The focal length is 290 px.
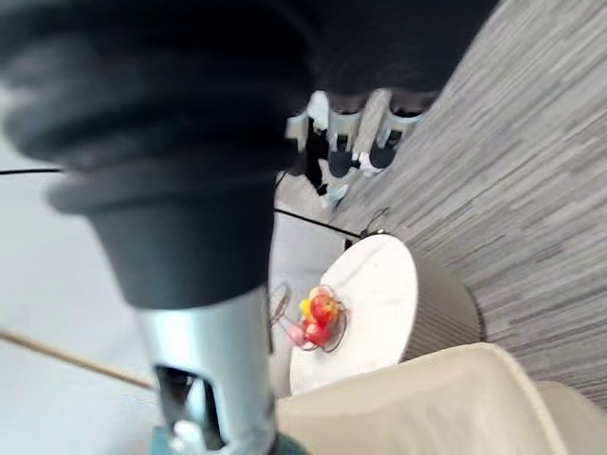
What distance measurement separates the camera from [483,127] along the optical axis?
1.07 m

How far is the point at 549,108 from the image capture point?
33.61 inches

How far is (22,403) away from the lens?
2.483 feet

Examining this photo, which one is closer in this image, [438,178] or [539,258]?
[539,258]

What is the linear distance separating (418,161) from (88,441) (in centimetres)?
158.9

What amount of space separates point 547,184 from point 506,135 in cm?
28.6

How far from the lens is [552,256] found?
26.39 inches

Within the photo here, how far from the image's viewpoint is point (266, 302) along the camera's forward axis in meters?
0.10

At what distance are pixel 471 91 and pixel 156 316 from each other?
5.038 feet

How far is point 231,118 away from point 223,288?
1.92 inches

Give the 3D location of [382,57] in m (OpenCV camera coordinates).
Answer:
(0.019, -0.040, 0.063)

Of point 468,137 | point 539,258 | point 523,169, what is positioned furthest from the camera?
point 468,137

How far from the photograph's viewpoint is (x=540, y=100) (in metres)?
0.90

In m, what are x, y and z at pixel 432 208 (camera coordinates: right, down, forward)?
(0.542, -0.119, 1.129)

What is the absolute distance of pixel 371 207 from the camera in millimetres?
1571

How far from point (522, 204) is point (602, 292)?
12.77 inches

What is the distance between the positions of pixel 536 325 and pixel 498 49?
117.0 cm

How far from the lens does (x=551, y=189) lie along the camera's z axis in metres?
0.74

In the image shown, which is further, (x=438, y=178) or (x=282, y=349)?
(x=438, y=178)

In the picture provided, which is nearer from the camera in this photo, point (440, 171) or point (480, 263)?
point (480, 263)

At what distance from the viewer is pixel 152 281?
62 mm

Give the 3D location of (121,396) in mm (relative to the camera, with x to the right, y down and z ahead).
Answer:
(-536, 492, 883)

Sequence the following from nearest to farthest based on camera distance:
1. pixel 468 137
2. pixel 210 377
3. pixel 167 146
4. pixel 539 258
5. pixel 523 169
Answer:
pixel 167 146 → pixel 210 377 → pixel 539 258 → pixel 523 169 → pixel 468 137
